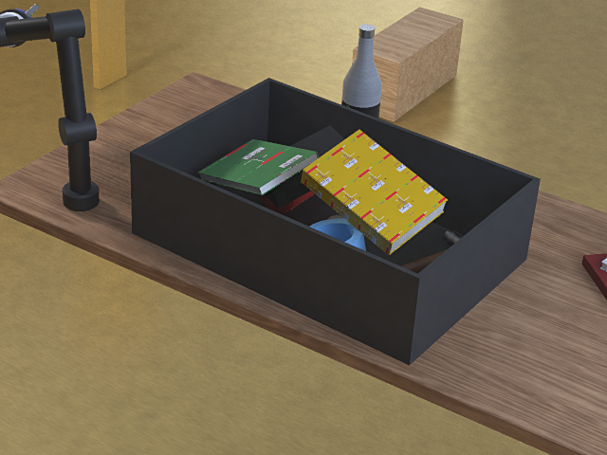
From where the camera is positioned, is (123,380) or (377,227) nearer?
(377,227)

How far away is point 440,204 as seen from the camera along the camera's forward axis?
2159 mm

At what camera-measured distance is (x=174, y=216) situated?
2.25 meters

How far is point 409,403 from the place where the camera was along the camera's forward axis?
3289 mm

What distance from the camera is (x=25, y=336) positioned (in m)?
3.45

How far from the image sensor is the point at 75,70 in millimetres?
2273

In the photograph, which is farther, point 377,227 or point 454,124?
point 454,124

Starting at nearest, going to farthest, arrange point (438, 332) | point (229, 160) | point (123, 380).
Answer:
1. point (438, 332)
2. point (229, 160)
3. point (123, 380)

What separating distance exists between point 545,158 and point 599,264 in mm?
2184

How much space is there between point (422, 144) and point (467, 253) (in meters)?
0.34

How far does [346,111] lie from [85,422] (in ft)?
3.92

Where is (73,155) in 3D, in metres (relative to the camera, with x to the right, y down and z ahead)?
(-0.421, -0.131, 2.339)

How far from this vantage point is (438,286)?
2.03 m

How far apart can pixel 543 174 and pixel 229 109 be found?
2.12 m

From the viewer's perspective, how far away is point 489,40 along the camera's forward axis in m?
5.26

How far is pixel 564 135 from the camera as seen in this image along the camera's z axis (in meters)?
4.58

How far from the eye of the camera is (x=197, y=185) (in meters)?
2.17

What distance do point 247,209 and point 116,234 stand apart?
323mm

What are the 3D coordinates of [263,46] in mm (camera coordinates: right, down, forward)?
(-161, -720, 5091)

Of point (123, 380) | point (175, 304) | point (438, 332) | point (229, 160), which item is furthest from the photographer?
point (175, 304)

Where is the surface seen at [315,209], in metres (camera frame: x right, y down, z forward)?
(0.023, -0.035, 2.433)

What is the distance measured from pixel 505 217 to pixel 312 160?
0.36 metres

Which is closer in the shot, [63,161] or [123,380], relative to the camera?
[63,161]
